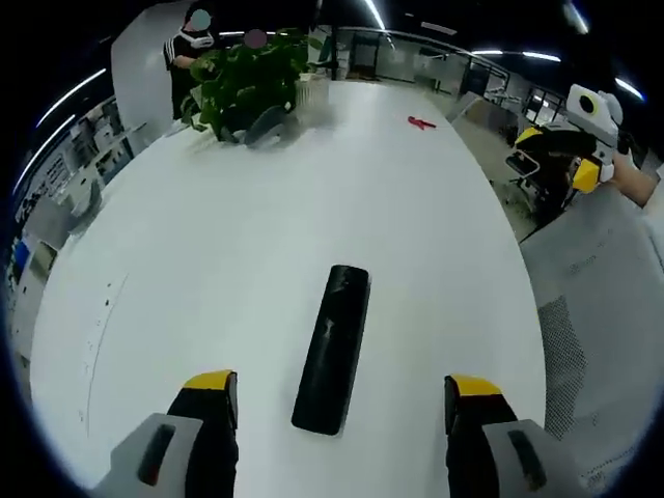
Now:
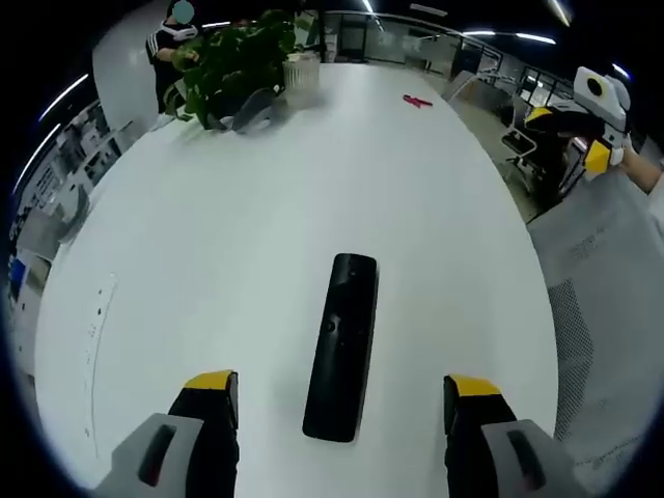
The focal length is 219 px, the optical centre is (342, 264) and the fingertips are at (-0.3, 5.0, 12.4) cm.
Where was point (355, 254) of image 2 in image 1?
[349, 266]
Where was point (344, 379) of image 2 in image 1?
[333, 376]
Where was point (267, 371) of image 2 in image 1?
[263, 367]
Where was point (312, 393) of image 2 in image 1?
[303, 388]
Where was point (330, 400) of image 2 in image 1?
[319, 396]
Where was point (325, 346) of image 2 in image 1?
[318, 347]
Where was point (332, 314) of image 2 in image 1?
[326, 318]
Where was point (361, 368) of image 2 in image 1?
[349, 368]
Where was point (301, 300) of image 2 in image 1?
[299, 305]
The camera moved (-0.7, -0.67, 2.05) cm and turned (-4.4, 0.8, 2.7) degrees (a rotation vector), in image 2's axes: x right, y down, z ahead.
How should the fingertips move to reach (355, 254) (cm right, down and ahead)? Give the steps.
Match in image 1: (349, 266)
Lens distortion: small
Without the rotation = (349, 266) rotated by (4.4, -0.8, -2.7) degrees = (346, 249)
Shift in x = 346 - 355 = -9 px, too small to triangulate
Depth by eye ≈ 19.5 cm
Right of the camera = (x - centre x) × depth / focal length = (355 - 342) × 19.5 / 219 = 1.2 cm
Down from the camera = (y - centre y) × depth / focal length = (254 - 264) × 19.5 / 219 = -0.9 cm
Offset = (right, down, depth) - fingertips = (1.2, -0.9, 19.5) - (-0.3, 5.0, 12.4) = (1.5, -5.9, 7.1) cm
Between the fingers? no
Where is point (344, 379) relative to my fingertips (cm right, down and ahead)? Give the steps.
Match in image 1: (333, 376)
Lens distortion: small
Without the rotation = (333, 376) rotated by (4.4, -0.8, -2.7) degrees = (335, 356)
Shift in y = 356 - 379 = -23 px
Pixels from centre = 356 - 264 = 92 px
Depth = (focal length × move down - pixels from centre × move ahead) / shift = (219 × (-0.67) - 92 × 2.05) / (-23) = (-146.73 - 188.6) / (-23) = -335.33 / (-23) = 14.6 cm
Right of the camera ≈ 0.2 cm
Down from the camera ≈ 8.4 cm
Offset = (right, down, depth) - fingertips = (0.2, 8.4, 14.6) - (-0.3, 5.0, 12.4) = (0.5, 3.4, 2.2) cm
Between the fingers? no
